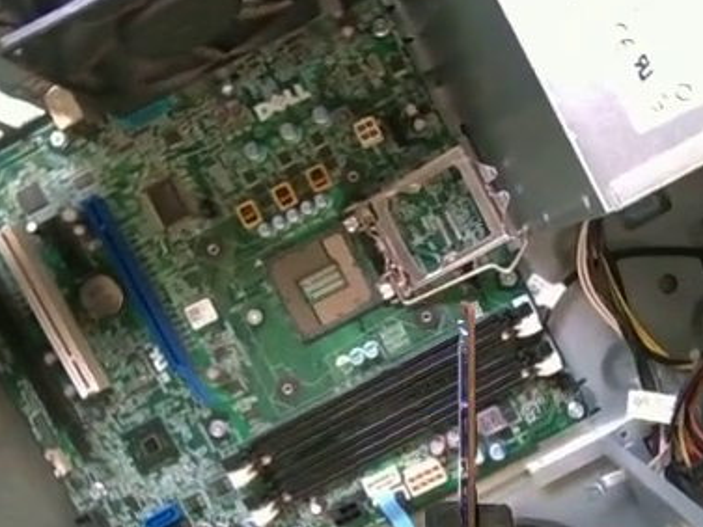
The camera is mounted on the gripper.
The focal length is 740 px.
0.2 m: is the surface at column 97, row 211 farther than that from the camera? yes
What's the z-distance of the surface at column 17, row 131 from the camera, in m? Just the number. 0.361
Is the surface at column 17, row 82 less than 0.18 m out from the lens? no
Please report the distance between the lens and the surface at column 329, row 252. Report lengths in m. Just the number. 0.351
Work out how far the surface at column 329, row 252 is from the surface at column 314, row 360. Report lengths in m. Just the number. 0.052
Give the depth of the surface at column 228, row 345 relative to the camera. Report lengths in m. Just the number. 0.356
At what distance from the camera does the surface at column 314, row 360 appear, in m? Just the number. 0.354
